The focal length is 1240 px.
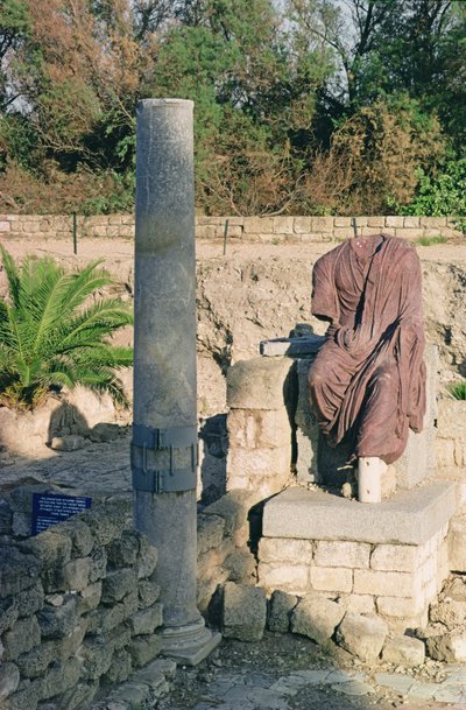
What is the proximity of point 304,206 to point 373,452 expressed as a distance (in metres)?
13.6

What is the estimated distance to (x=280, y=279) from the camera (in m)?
17.0

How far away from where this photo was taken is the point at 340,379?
838 cm

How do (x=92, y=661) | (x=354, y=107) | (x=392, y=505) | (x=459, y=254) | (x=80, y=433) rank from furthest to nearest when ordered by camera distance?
(x=354, y=107) → (x=459, y=254) → (x=80, y=433) → (x=392, y=505) → (x=92, y=661)

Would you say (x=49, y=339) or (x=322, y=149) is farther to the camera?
(x=322, y=149)

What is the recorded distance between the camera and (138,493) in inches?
275

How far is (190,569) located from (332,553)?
1309 mm

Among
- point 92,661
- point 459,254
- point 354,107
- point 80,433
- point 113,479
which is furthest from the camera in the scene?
point 354,107

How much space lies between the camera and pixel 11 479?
12.4m

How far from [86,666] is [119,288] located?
1228 cm

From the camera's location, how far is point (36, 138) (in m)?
24.0

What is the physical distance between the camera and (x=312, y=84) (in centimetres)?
2148

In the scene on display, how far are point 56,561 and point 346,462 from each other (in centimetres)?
323

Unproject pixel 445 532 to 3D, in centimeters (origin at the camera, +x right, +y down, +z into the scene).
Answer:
(152, 126, 884)

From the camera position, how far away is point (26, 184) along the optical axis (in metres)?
23.5

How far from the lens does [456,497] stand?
30.0ft

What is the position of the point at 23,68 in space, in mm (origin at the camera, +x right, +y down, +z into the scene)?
(-3940, -5400, 23375)

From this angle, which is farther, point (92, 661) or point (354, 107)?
point (354, 107)

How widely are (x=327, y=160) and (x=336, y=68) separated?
174 cm

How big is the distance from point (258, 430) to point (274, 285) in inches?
332

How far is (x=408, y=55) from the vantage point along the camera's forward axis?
823 inches

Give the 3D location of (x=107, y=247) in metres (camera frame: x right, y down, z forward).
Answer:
(-2.06, -1.76, 20.39)

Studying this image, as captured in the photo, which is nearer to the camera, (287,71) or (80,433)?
(80,433)
